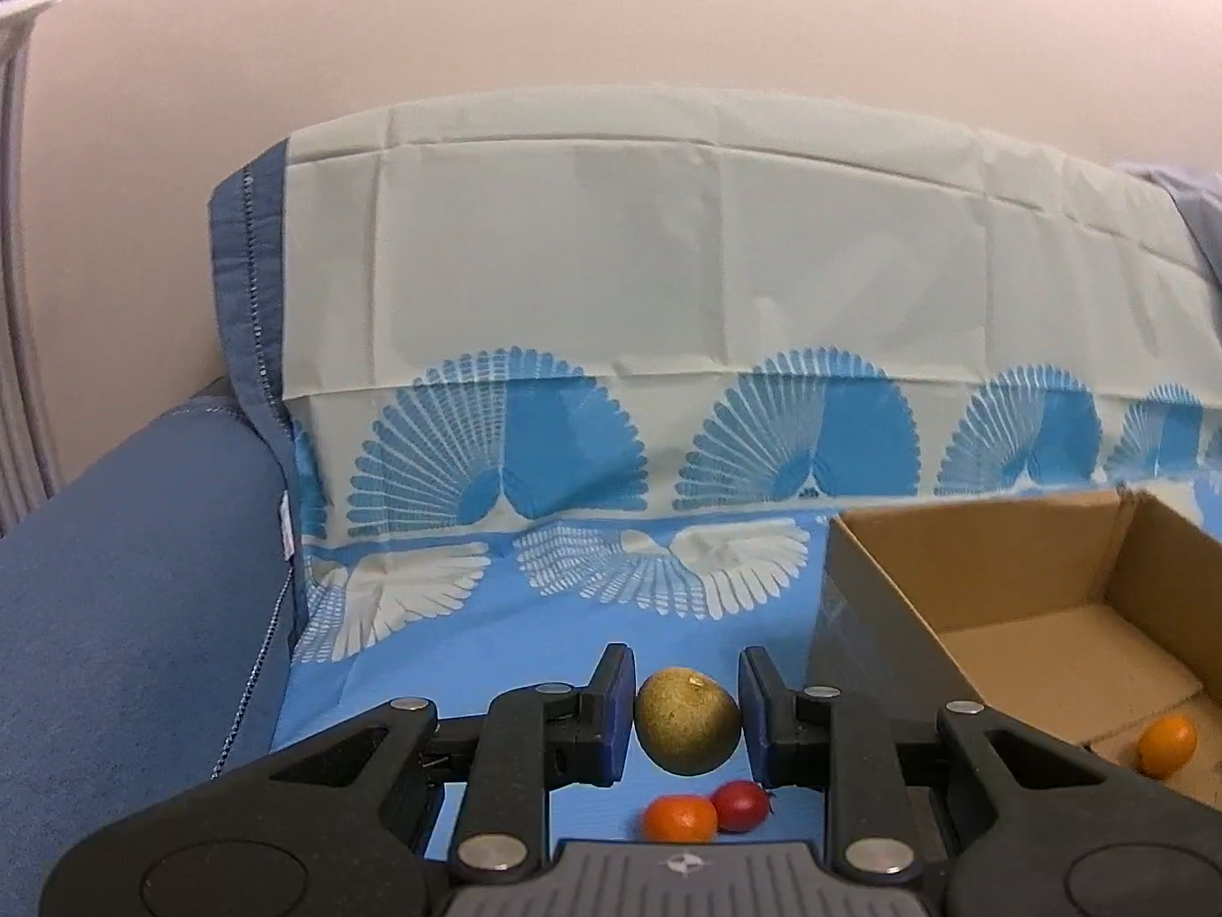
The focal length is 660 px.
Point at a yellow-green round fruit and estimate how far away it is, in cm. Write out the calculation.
Location: (686, 715)
Opposite edges: (655, 761), (715, 682)
Size in pixels = √((715 − 655)² + (761 − 682)²) = 99 px
Real size ≈ 2.1 cm
Depth = focal length × real size ÷ size in pixels = 660 × 2.1 ÷ 99 = 14.0 cm
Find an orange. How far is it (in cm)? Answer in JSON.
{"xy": [681, 819], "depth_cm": 30.6}
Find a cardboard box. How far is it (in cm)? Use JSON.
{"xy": [1089, 615], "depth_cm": 45.6}
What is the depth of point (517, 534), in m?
0.583
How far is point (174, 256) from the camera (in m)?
0.557
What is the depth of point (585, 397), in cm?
56.9
